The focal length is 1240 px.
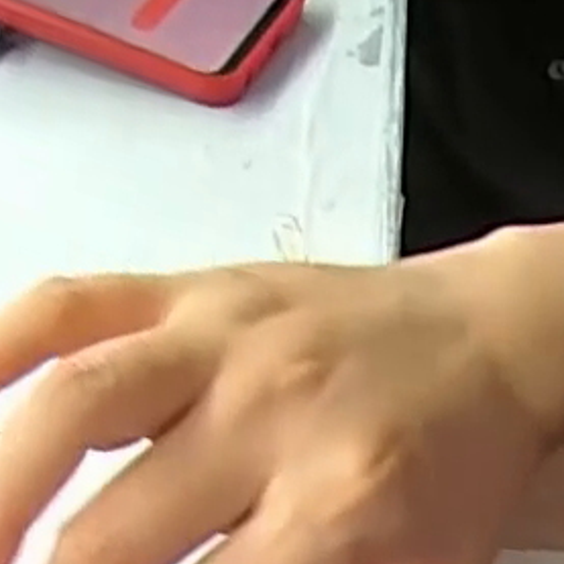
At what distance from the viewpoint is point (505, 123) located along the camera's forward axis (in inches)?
30.39

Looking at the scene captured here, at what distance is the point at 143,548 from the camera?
0.695 ft

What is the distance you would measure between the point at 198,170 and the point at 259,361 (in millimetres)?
185

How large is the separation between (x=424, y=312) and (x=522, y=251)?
40 mm

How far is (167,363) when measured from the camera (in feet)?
0.72

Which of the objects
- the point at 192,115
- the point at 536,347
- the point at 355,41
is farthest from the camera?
the point at 355,41

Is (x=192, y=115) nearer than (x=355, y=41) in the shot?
Yes

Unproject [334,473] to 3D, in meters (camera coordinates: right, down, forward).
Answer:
(0.009, 0.034, 0.217)

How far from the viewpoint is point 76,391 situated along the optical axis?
0.688 ft

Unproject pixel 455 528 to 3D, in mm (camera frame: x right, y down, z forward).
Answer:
(34, 48, 241)

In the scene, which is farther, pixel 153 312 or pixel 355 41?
pixel 355 41

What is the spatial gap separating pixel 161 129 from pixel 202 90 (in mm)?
21

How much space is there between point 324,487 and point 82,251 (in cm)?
22.8

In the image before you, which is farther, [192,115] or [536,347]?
[192,115]

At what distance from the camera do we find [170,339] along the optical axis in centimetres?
22.4

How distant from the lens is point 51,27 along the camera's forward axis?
0.43 m

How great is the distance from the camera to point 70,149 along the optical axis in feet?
1.36

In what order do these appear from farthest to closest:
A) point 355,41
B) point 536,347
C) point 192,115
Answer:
point 355,41 → point 192,115 → point 536,347

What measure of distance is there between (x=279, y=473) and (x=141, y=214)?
0.21 meters

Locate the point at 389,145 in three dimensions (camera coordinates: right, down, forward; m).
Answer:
(0.035, -0.044, 0.410)

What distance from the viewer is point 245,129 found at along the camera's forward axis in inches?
16.00

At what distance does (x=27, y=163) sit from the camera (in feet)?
1.37
